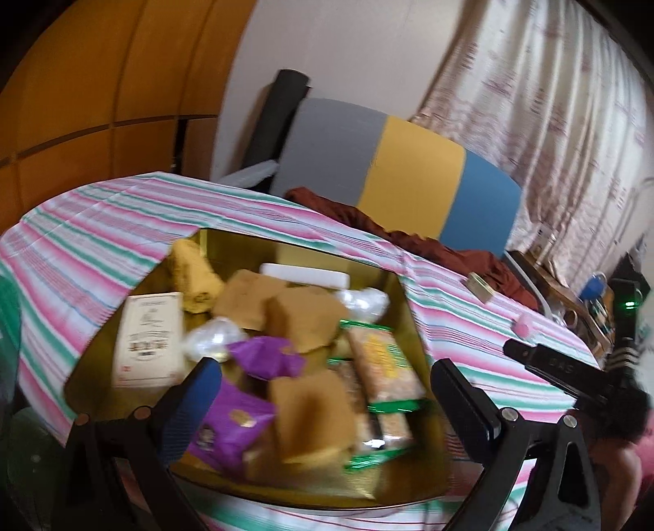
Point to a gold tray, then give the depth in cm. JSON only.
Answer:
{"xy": [413, 326], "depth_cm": 24.9}

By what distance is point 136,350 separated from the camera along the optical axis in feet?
0.439

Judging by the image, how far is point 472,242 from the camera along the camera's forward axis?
99.5cm

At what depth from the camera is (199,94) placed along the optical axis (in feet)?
2.675

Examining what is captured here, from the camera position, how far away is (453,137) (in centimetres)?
98.1

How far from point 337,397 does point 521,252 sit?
1455 millimetres

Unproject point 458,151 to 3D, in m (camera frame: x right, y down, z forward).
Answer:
(0.585, -0.587, 0.878)

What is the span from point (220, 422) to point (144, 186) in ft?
2.058

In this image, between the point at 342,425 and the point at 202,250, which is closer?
the point at 342,425

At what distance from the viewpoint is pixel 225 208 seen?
0.468 metres

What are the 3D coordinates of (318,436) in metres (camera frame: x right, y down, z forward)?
(-0.004, 0.097, 0.140)

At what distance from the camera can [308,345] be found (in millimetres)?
239

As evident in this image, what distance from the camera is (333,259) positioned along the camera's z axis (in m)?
0.323

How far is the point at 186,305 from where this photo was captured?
0.228m

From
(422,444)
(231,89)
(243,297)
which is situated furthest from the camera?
(231,89)

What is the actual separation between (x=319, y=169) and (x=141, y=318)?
0.954 meters

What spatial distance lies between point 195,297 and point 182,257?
42mm

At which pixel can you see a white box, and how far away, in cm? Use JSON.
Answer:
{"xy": [149, 341], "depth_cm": 14.4}

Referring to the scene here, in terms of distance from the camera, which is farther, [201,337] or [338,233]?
[338,233]

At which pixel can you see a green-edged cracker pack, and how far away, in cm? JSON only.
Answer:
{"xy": [382, 367], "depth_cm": 20.3}
